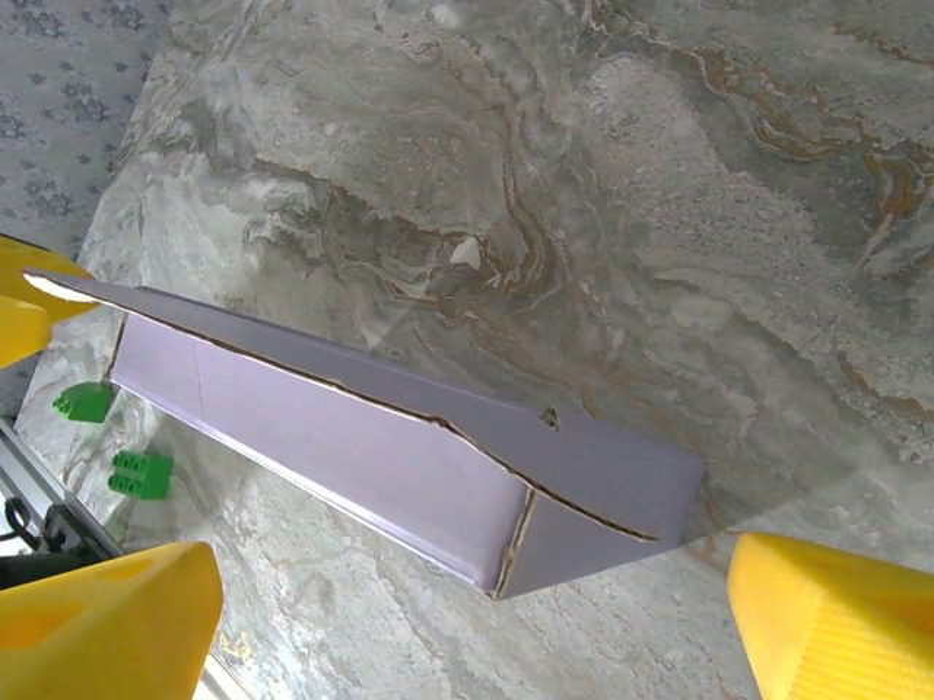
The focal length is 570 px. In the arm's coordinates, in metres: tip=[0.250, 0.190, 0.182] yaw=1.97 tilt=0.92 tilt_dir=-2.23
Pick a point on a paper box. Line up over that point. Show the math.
Paper box: at (523, 499)
Going straight down, the gripper lands at: (702, 549)
Offset right in the image ≈ -0.004 m
Offset up in the image ≈ 0.013 m
Image right, in the arm's axes = (cos(yaw), sin(yaw)) = (cos(1.97), sin(1.97)) = (-0.389, 0.921)
Image up, in the arm's axes = (-sin(yaw), cos(yaw)) = (-0.921, -0.389)
Move = offset right · image right + offset up · image up = -0.004 · (-0.389, 0.921) + 0.013 · (-0.921, -0.389) = (-0.010, -0.009) m
Target = tip + move = (0.250, 0.190) + (-0.010, -0.009) = (0.240, 0.181) m
Distance to move = √((-0.010)² + (-0.009)²) = 0.013 m
Lined up to begin with (within 0.02 m)? 0.013 < 0.02, so yes
